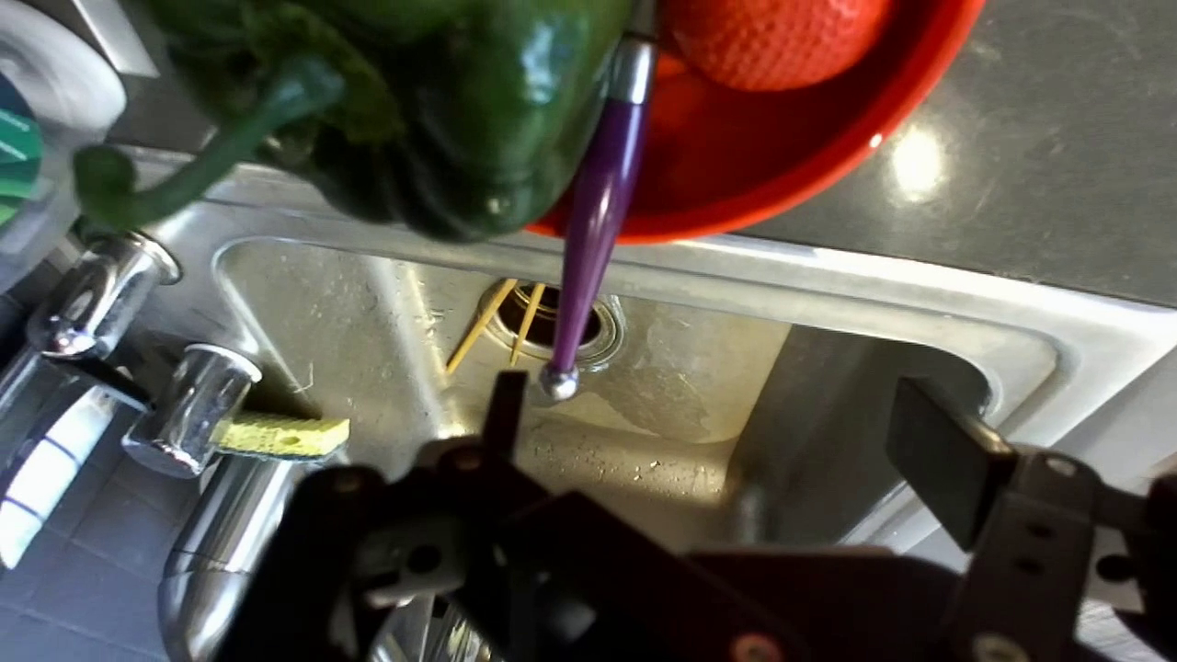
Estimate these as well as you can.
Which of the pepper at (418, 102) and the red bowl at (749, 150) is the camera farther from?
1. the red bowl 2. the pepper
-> 1. the red bowl
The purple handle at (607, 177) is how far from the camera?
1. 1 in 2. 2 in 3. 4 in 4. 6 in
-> 4. 6 in
